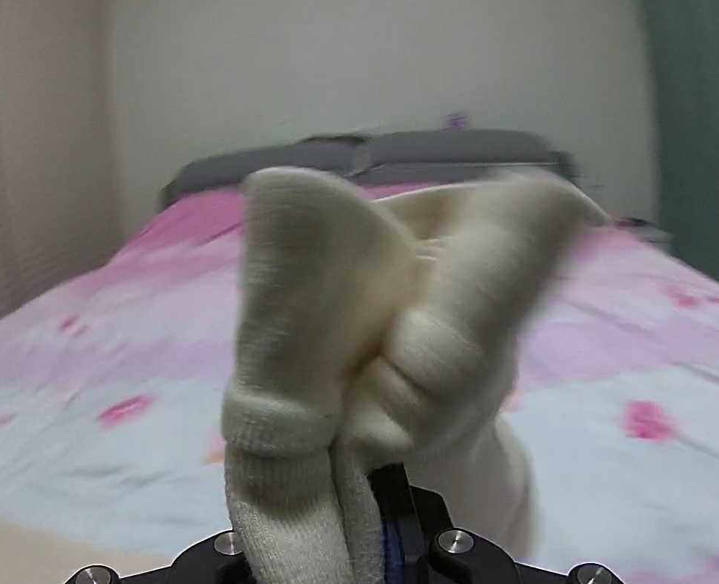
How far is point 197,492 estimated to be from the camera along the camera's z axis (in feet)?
1.236

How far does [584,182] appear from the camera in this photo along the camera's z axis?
2.147 meters

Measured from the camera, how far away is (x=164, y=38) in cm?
210.2

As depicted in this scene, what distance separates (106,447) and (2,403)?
310 millimetres

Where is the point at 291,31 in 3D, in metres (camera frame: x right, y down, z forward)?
(-0.332, -1.350, 2.092)

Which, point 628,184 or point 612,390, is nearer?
point 612,390

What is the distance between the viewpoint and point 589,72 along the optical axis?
198.3 cm

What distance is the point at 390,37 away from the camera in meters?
2.069

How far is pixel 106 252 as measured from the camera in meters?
2.223

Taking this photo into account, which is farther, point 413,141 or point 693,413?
point 413,141

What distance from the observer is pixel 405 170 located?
194.4 centimetres

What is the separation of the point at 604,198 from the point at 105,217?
2.659 meters

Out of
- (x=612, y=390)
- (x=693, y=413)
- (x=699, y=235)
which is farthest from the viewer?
(x=699, y=235)

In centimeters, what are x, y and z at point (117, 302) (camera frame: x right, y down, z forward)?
(-51.9, 1.5, 89.9)

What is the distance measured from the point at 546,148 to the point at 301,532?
87.51 inches

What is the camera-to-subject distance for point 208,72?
7.088 feet

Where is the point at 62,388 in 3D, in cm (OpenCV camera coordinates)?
(-44.7, 13.8, 58.0)

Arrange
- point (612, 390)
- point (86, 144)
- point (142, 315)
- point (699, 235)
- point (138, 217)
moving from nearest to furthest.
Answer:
point (612, 390), point (142, 315), point (699, 235), point (86, 144), point (138, 217)

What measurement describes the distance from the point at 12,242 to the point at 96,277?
0.753m

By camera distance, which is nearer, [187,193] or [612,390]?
[612,390]

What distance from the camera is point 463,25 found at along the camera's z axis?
2014 millimetres

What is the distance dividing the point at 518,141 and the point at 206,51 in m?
1.648
